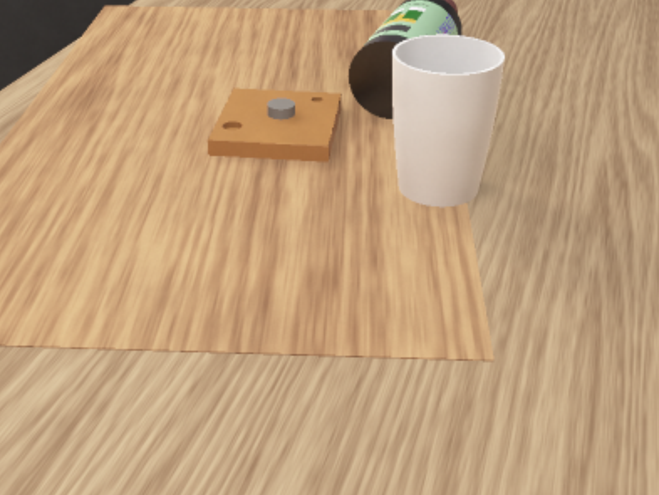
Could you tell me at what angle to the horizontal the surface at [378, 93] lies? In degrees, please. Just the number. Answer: 90
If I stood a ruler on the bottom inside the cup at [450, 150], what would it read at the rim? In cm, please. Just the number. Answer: 9
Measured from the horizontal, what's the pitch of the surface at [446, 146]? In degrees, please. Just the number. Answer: 85
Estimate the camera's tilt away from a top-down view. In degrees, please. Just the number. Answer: 58
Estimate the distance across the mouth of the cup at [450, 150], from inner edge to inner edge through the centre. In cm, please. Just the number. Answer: 6
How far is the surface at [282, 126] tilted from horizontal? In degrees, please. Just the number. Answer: 1
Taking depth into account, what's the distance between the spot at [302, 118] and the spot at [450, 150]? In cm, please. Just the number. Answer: 14
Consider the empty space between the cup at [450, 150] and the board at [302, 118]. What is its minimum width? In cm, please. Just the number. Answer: 5
